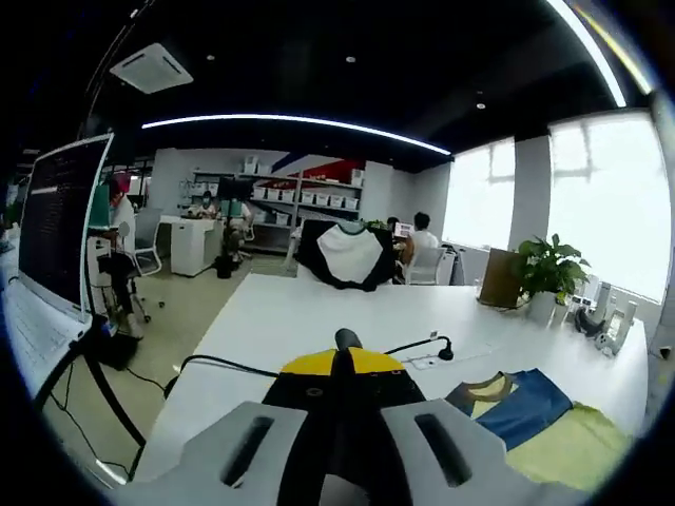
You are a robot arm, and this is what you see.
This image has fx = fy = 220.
Which is further into the scene, the surface at (465, 270) or the surface at (207, 176)? -> When the surface at (465, 270) and the surface at (207, 176) are compared by camera distance, the farther is the surface at (207, 176).
How much distance separates the camera from the surface at (398, 176)? Round it. -> In this image, the depth of the surface at (398, 176) is roughly 17 feet.
In terms of depth, which comes first from the camera: the surface at (441, 190) or the surface at (218, 366)? -> In the depth comparison of the surface at (441, 190) and the surface at (218, 366), the closer one is the surface at (218, 366).
what is distance of the surface at (277, 173) to the camera
Round it. -> Seen from the camera, the surface at (277, 173) lies at a depth of 16 feet.
